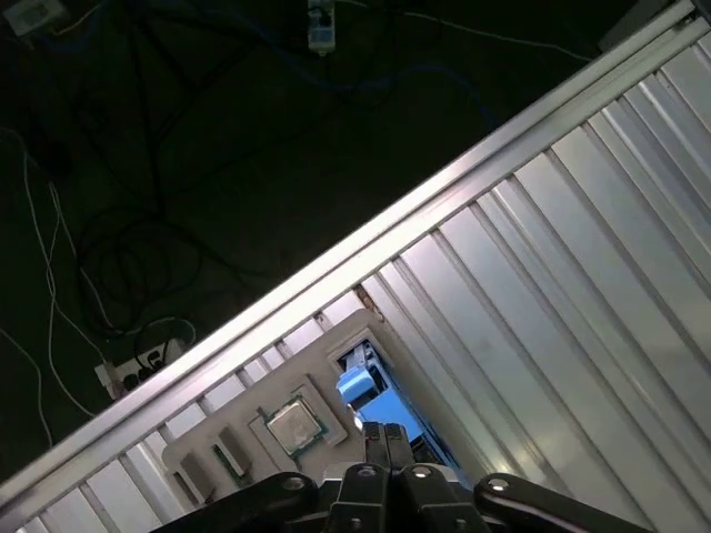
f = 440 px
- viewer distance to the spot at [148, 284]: 1.20 meters.
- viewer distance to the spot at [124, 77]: 1.21 meters.
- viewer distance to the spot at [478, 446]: 0.36 meters.
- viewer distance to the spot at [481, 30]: 1.23 meters.
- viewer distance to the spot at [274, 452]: 0.34 meters.
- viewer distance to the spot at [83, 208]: 1.21 meters.
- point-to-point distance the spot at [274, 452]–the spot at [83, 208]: 1.15 meters.
